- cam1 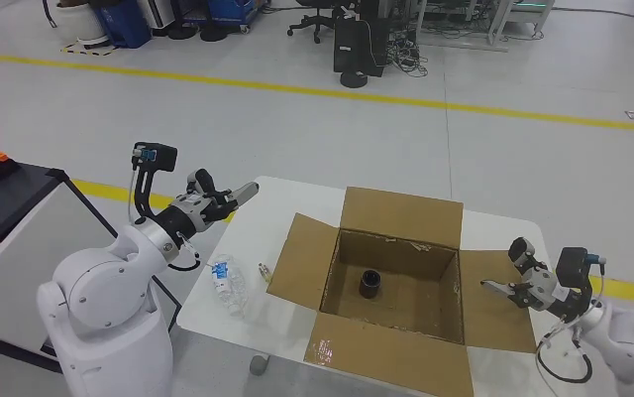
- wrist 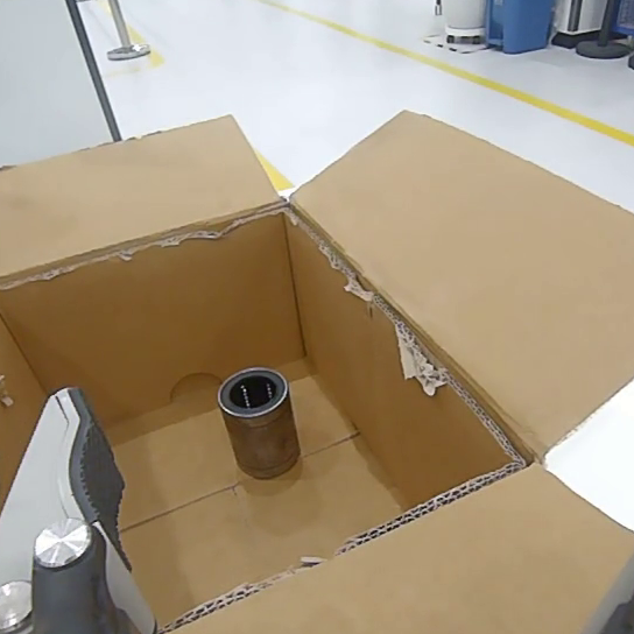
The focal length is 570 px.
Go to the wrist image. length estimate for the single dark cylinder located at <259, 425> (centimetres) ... 9
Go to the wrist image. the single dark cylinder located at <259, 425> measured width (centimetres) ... 5
